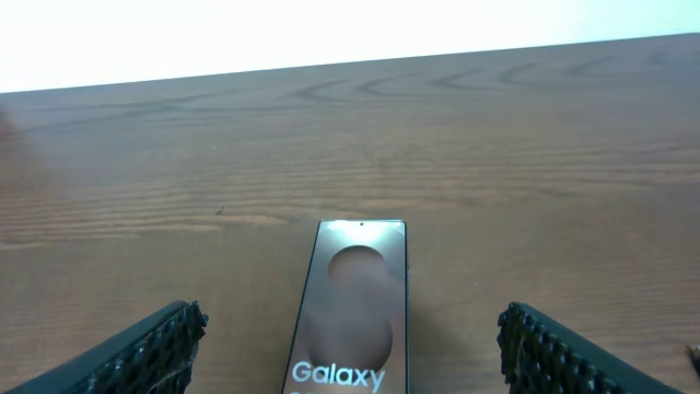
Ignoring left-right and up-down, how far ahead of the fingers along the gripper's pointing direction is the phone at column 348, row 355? 0.087 meters
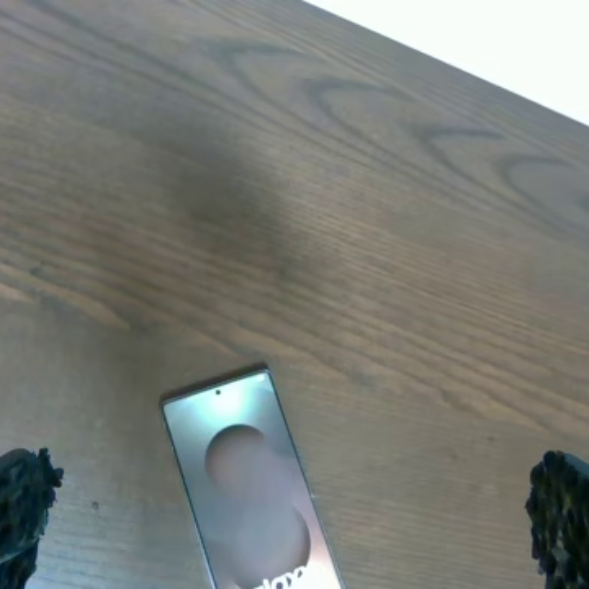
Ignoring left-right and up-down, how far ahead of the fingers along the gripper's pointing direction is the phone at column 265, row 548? 0.159 meters
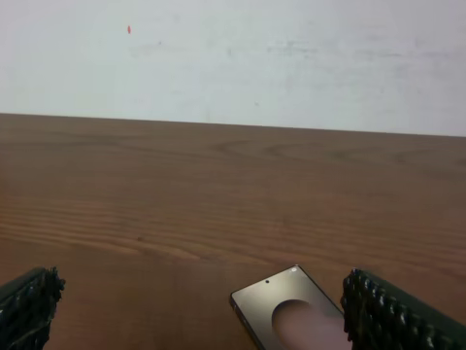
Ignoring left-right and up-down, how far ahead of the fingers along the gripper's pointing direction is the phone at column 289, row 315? 0.109 meters
